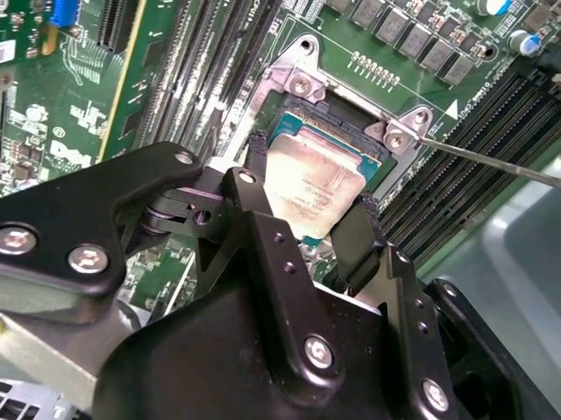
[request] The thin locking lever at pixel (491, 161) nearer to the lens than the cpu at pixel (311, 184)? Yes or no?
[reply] Yes
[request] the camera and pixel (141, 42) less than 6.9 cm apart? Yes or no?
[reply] No
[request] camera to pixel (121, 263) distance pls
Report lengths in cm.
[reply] Approximately 6.4 cm
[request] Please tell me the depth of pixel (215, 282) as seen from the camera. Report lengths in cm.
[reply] Approximately 9.3 cm
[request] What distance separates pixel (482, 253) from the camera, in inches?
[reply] Approximately 6.6 in
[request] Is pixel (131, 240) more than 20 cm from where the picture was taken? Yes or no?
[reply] No
